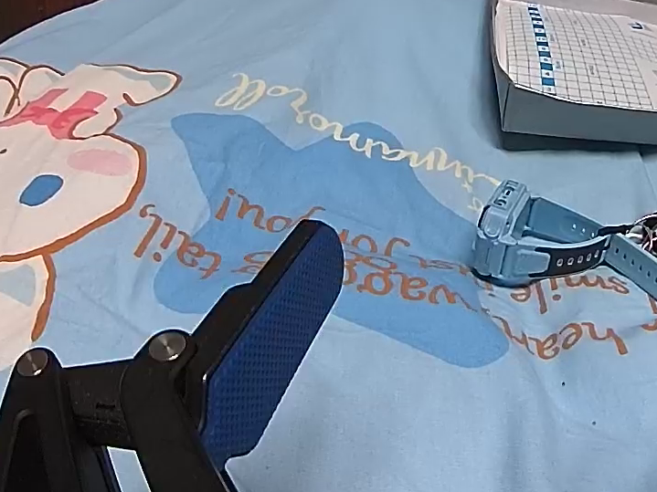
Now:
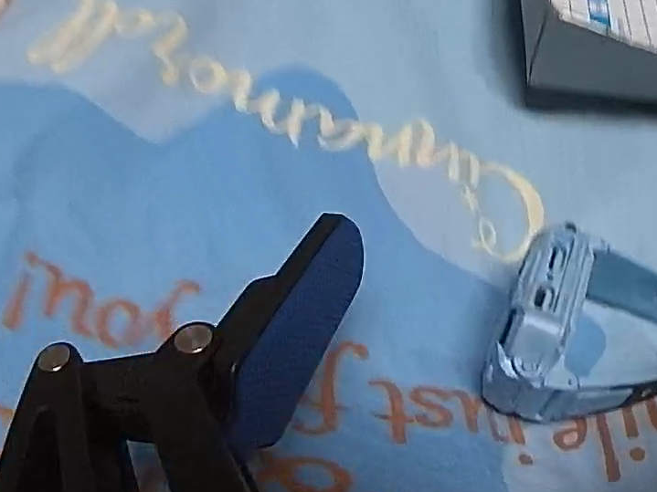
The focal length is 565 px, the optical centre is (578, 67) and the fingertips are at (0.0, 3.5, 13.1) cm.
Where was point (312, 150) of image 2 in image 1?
[379, 160]
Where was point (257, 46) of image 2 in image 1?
[342, 109]
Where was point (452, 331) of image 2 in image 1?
[456, 243]
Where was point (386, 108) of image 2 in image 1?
[419, 143]
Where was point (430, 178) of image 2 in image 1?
[445, 176]
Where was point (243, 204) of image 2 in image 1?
[344, 178]
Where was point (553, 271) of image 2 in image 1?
[506, 197]
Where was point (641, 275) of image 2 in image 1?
[564, 213]
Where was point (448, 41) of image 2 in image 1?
[454, 110]
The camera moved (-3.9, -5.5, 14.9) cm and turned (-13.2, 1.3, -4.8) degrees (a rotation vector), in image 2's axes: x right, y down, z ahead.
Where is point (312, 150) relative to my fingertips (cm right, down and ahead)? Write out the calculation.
In image 1: (379, 160)
Lens distortion: noticeable, but triangulation still works here
Corrected for the turn = (379, 160) rotated by (13.2, -1.3, 4.8) degrees = (364, 12)
Shift in y = 12 - 150 = -138 px
Pixels from centre = 12 - 67 = -55 px
Depth = (focal length × move down - pixels from centre × move ahead) / shift = (565 × (-5.5) - (-55) × 14.9) / (-138) = (-3107.5 - (-819.5)) / (-138) = -2288 / (-138) = 16.6 cm
Right of the camera ≈ -8.5 cm
Down from the camera ≈ 2.7 cm
Offset = (right, down, depth) - fingertips = (-8.5, 2.7, 16.6) - (0.0, 3.5, 13.1) = (-8.5, -0.8, 3.5) cm
Between the fingers? no
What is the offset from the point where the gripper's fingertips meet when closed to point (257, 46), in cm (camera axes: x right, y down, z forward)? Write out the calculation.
In image 1: (342, 109)
Lens distortion: too large to triangulate
Depth by eye ≈ 18.0 cm
Right of the camera ≈ -11.6 cm
Down from the camera ≈ -0.8 cm
Offset = (right, down, depth) - fingertips = (-11.6, -0.8, 18.0) - (0.0, 3.5, 13.1) = (-11.6, -4.3, 4.9) cm
Between the fingers? no
